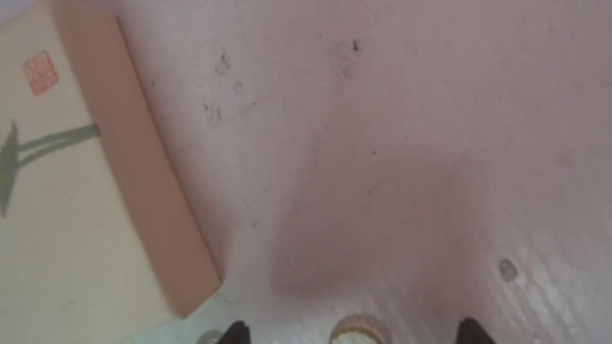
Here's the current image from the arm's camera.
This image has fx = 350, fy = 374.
**Going 40 mm along the direction the fingers point: short of the lotus-print lift-off lid box at [32, 227] still?
1) Yes 2) No**
2)

**Is the lotus-print lift-off lid box at [32, 227] on the gripper's line, within 47 mm?
1) Yes 2) No**
2)

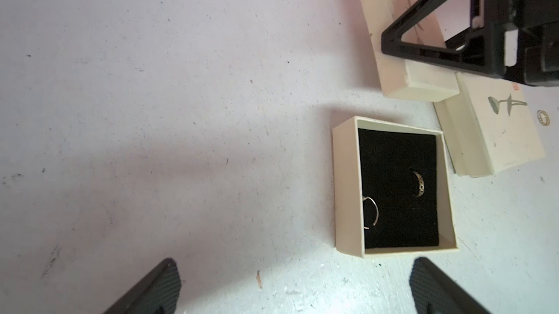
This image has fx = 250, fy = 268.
**Going 60 mm along the direction the fingers point: short of the box at [349, 161] still?
1) No 2) Yes**
2)

**Is the box at [349, 161] on the gripper's line, within 20 mm?
1) No 2) Yes**
1)

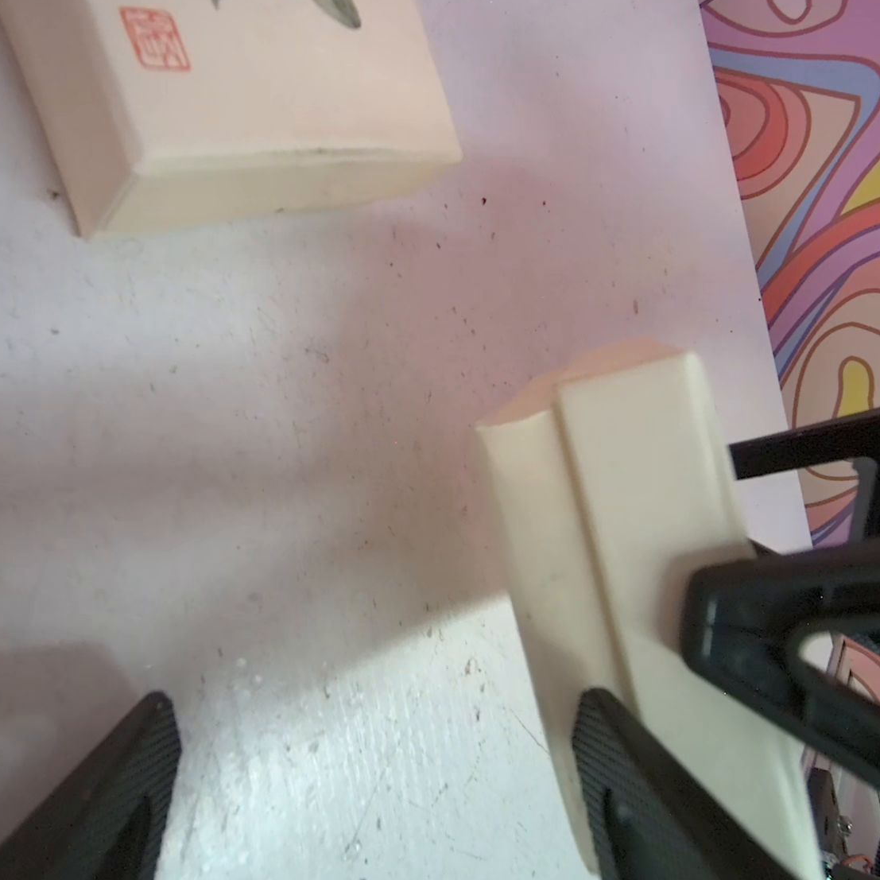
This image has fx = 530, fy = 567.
**Going 30 mm along the direction the fingers point: short of the lotus-print lift-off lid box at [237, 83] still?
1) Yes 2) No**
1)

